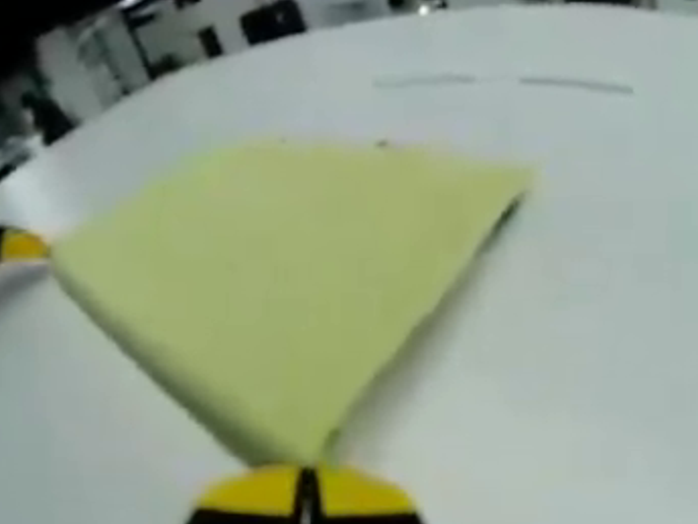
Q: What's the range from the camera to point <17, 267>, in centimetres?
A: Looks like 38.7 cm.
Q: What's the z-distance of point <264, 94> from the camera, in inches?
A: Its depth is about 25.0 in.
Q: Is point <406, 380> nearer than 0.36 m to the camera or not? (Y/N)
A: Y
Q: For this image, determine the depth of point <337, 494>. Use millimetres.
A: 96 mm.
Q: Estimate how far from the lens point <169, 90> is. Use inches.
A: About 45.5 in.
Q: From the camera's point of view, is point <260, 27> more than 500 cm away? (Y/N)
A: N
